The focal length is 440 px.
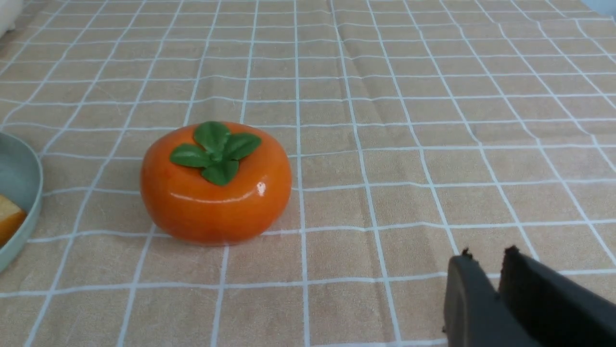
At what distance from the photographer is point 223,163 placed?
9.63 inches

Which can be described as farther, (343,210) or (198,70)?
(198,70)

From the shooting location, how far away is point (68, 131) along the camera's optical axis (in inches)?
13.93

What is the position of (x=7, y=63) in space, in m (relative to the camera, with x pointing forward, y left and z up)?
(0.436, 0.309, 0.117)

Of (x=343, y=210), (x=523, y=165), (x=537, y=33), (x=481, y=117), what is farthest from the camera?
(x=537, y=33)

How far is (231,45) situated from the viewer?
47.1 centimetres

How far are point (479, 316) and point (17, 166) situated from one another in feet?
1.089

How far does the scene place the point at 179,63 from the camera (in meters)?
0.441

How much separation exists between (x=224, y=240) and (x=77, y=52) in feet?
1.073

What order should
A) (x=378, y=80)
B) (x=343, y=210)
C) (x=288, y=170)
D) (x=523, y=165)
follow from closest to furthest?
(x=288, y=170) < (x=343, y=210) < (x=523, y=165) < (x=378, y=80)

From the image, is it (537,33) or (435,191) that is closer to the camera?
(435,191)

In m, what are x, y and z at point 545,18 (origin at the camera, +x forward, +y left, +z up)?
(0.524, -0.273, 0.195)

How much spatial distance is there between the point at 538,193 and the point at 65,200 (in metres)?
0.323

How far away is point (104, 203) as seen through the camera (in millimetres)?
292

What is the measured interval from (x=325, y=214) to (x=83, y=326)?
151mm

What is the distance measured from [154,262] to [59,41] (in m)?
0.344

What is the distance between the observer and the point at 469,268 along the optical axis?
0.101 m

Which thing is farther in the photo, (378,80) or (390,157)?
(378,80)

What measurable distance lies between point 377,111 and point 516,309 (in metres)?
0.295

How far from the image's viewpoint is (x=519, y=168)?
12.81 inches

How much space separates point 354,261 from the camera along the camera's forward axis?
0.262m

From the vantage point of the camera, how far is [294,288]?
0.247m

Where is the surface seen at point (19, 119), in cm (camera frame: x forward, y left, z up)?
(36.3, 24.8, 5.2)
